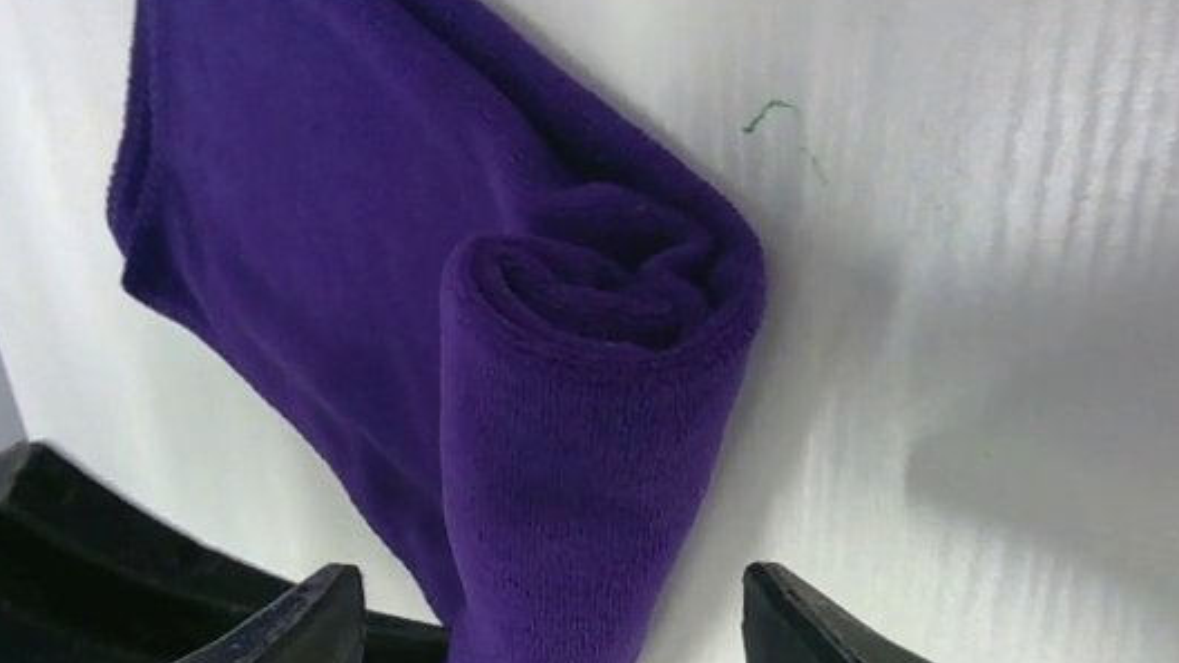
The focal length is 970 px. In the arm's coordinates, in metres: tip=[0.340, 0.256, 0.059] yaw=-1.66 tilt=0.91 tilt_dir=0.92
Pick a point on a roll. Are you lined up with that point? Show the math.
Roll: at (552, 585)
Where the gripper would land if it went straight down: (704, 505)
Gap right in the picture ≈ -0.018 m
Gap up in the picture ≈ -0.018 m
Picture right, in the arm's axes = (cos(yaw), sin(yaw)) = (cos(-1.66), sin(-1.66)) = (-0.089, -0.996)
Picture up, in the arm's axes = (-sin(yaw), cos(yaw)) = (0.996, -0.089)
Move = gap right · picture right + gap up · picture up = -0.018 · (-0.089, -0.996) + (-0.018) · (0.996, -0.089) = (-0.016, 0.020) m
Target = tip + move = (0.340, 0.256) + (-0.016, 0.020) = (0.324, 0.276) m
Length of the move = √((-0.016)² + 0.020²) = 0.026 m
Lined up (within 0.02 m)? 0.026 ≥ 0.02, so no
